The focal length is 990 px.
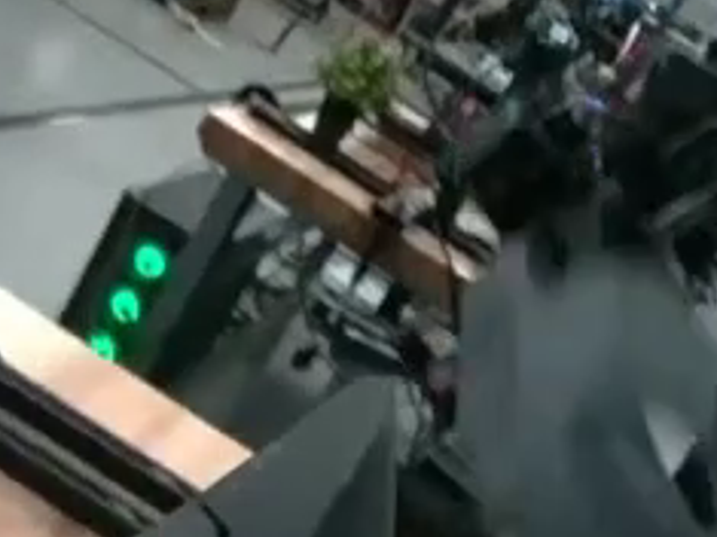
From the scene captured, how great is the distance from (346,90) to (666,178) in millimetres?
1436

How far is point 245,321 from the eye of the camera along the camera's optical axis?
8.168 feet

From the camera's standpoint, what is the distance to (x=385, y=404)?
97mm

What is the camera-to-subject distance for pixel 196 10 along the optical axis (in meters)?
5.930

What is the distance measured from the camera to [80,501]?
26.00 inches

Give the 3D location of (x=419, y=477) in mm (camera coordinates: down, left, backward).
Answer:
(127, -38, -600)

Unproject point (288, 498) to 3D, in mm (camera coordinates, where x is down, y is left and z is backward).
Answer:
(18, 5, -77)

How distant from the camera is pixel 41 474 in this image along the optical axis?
66.4 centimetres

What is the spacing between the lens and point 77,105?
12.967 ft

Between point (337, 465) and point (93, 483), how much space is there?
24.67 inches

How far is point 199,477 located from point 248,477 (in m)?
0.693

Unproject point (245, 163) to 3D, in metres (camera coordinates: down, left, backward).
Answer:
(-0.172, 0.179, -1.655)

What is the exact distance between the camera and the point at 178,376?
2.303m

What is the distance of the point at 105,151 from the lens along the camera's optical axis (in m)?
3.730

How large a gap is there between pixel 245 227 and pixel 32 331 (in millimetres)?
1159

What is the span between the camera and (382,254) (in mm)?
1599
